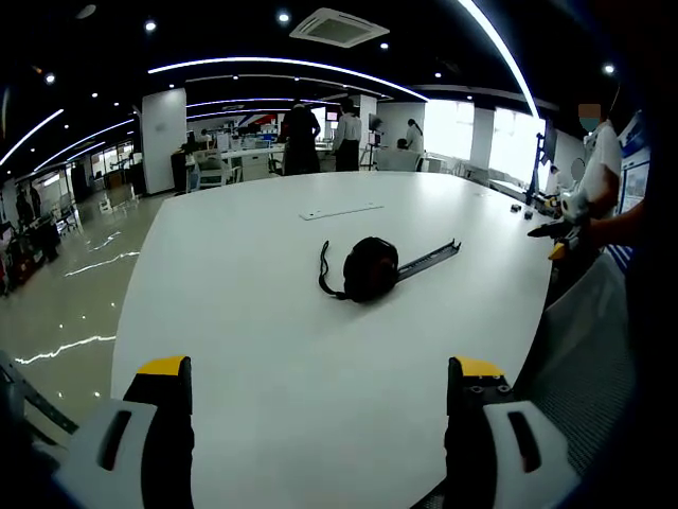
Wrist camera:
the tape measure at pixel (371, 267) observed depth: 30cm
pixel (515, 292) ↔ the tape measure at pixel (371, 267) distance: 33cm
proximity winner pixel (485, 128) vs pixel (358, 172): pixel (358, 172)
pixel (439, 129) depth estimate: 503cm
depth reading for pixel (469, 133): 429cm
farther of pixel (493, 109) and pixel (515, 292): pixel (493, 109)
pixel (329, 253) z-depth: 44cm
